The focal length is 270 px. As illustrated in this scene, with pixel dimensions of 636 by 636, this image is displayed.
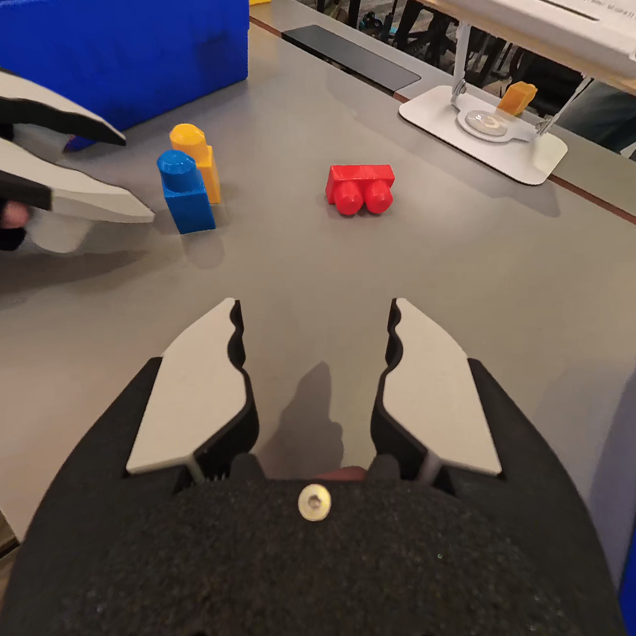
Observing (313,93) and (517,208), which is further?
(313,93)

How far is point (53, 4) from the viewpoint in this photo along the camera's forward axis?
0.201m

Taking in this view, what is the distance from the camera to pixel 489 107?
17.16 inches

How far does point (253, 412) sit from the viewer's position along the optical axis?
0.074 meters

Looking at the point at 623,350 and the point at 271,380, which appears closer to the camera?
the point at 271,380

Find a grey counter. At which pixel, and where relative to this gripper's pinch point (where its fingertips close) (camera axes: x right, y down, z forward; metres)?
(447, 275), offset (0.124, -0.031, 0.110)

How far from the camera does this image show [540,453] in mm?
61

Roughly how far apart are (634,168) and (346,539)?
64.5 centimetres

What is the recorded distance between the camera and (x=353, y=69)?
1.479 ft

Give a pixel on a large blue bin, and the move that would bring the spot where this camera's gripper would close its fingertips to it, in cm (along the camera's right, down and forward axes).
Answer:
(131, 58), offset (-18.2, -24.4, 11.7)

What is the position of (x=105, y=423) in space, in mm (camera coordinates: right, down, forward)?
(-53, 26, 67)

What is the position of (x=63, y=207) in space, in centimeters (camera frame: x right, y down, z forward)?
(-14.8, -6.4, 15.5)

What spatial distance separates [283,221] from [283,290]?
0.082m

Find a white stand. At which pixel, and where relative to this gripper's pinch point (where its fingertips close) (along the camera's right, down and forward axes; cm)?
[482,137], offset (23.2, -24.4, 23.3)

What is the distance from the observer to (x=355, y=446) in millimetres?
172

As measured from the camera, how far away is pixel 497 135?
38.0 centimetres

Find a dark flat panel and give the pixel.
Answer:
(347, 55)

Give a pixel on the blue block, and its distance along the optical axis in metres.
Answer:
(187,196), 0.210 metres

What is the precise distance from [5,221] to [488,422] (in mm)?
252

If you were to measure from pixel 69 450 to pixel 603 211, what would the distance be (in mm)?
572

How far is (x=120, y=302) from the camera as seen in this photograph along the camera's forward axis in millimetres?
200

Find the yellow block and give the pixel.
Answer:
(199, 158)

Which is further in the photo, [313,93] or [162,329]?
[313,93]
